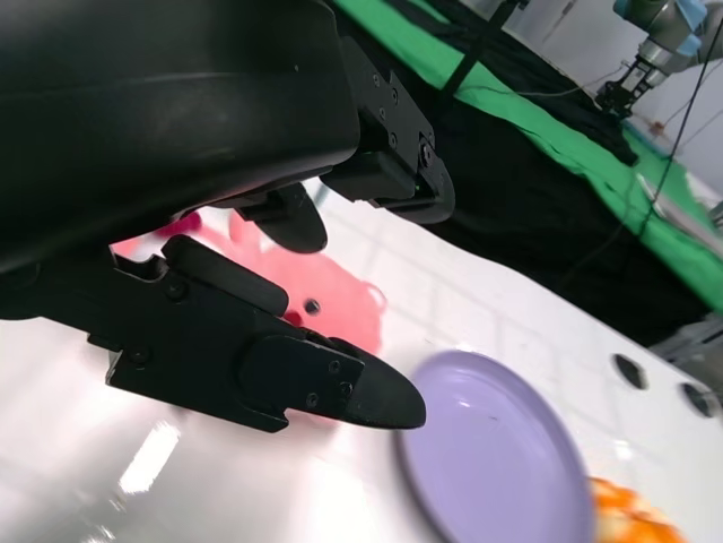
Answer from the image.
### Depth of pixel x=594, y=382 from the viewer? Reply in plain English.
I'd say 56.9 centimetres.

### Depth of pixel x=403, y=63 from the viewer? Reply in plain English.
I'd say 78.1 centimetres.

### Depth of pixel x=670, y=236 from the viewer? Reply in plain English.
I'd say 85.6 centimetres.

